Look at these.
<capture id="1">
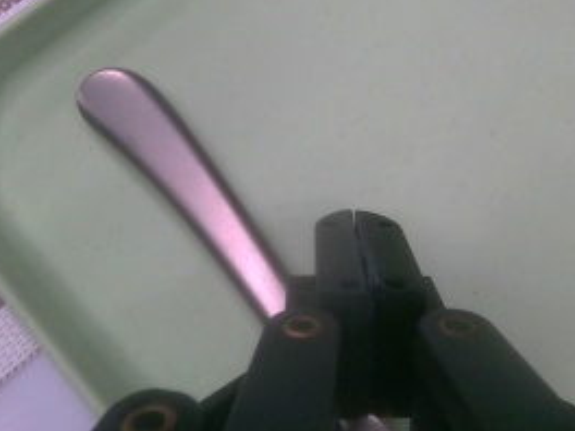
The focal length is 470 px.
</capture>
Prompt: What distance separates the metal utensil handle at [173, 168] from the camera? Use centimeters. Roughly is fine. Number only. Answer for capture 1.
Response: 12

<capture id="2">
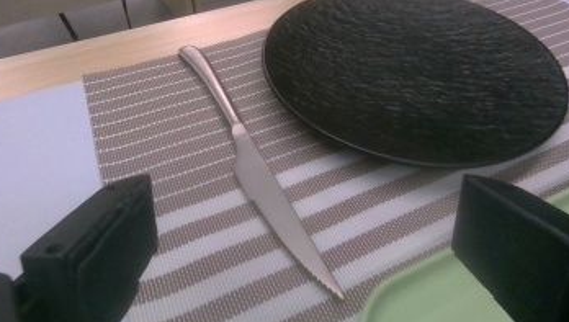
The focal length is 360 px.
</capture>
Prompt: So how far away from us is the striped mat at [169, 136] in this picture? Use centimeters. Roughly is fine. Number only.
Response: 23

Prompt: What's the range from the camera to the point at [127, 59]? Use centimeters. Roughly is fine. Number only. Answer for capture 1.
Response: 13

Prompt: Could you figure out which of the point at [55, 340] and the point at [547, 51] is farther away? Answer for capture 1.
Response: point at [547, 51]

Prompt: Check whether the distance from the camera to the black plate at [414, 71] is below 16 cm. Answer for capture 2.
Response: No.

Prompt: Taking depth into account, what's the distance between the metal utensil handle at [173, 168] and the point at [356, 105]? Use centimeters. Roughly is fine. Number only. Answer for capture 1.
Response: 5

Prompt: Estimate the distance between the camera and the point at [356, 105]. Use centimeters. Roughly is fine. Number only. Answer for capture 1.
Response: 13

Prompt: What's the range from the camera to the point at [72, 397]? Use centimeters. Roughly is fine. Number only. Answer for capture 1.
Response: 11

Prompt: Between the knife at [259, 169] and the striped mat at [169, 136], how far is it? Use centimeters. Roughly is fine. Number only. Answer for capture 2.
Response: 7

